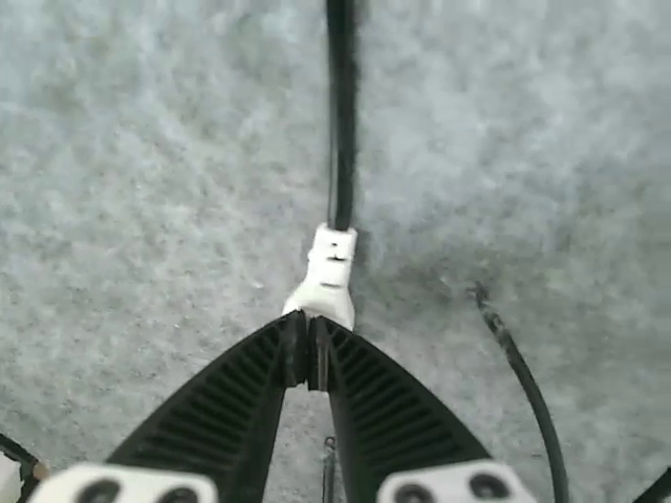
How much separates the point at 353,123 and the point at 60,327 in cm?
11.3

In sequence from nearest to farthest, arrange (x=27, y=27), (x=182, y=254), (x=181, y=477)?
1. (x=181, y=477)
2. (x=27, y=27)
3. (x=182, y=254)

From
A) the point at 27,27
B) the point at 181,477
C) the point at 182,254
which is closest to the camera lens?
the point at 181,477

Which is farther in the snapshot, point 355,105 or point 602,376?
point 602,376

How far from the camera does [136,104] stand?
0.360 feet

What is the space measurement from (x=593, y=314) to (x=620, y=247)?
21 millimetres

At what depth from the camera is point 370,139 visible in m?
0.109

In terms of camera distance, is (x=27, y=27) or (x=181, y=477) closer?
(x=181, y=477)

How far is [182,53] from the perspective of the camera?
0.103 m

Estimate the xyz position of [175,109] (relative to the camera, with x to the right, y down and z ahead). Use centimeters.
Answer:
(-3.6, -3.2, 11.0)

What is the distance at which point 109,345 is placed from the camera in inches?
6.00

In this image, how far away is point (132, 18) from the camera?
3.94 inches

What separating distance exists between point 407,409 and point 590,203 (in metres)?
0.065

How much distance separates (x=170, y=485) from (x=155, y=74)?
0.083 metres

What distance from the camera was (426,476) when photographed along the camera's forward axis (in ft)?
0.250

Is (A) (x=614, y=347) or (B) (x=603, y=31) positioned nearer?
(B) (x=603, y=31)

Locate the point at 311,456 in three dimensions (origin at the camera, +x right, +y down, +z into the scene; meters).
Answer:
(-0.007, 0.075, 0.172)

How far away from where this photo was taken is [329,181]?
11.5 cm

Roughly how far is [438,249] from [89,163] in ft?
0.297

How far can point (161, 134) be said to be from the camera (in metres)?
0.113

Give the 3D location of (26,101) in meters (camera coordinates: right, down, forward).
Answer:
(-0.071, -0.034, 0.112)

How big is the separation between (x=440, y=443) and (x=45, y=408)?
15.3 cm

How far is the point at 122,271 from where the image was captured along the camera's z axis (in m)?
0.136
